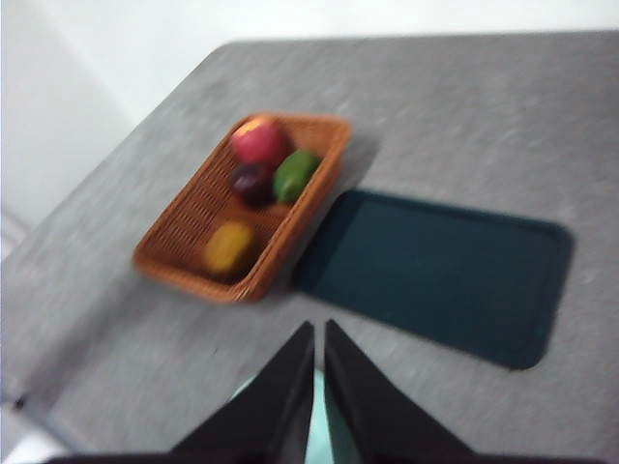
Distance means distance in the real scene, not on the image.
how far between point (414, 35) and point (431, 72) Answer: Estimated: 4.8 inches.
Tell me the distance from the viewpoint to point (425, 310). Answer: About 17.0 inches from the camera.
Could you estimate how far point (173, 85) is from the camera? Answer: Looks like 48.4 inches.
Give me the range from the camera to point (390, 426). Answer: About 2.8 inches from the camera.
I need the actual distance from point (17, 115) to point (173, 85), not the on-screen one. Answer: About 18.7 inches, straight-line.
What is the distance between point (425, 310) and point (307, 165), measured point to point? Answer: Somewhere around 8.9 inches.
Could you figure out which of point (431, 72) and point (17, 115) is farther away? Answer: Point (17, 115) is further.
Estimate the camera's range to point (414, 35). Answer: About 29.7 inches.
